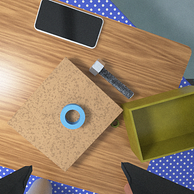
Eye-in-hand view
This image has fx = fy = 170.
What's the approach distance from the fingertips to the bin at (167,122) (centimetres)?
Measured along the approach axis, the fingertips are short of the bin at (167,122) by 26.3 centimetres.

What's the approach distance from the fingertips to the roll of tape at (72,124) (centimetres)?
Measured along the approach axis, the fingertips are short of the roll of tape at (72,124) by 21.2 centimetres.

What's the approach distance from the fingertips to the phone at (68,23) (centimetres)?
Measured along the approach axis, the fingertips are short of the phone at (68,23) by 25.3 centimetres.

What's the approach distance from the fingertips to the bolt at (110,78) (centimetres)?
Measured along the approach axis, the fingertips are short of the bolt at (110,78) by 24.0 centimetres.

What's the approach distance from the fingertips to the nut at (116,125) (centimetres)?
Measured along the approach axis, the fingertips are short of the nut at (116,125) by 25.8 centimetres.

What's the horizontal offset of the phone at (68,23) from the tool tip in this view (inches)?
Taken left-right from the claw, the phone at (68,23) is located 0.6 inches to the left.

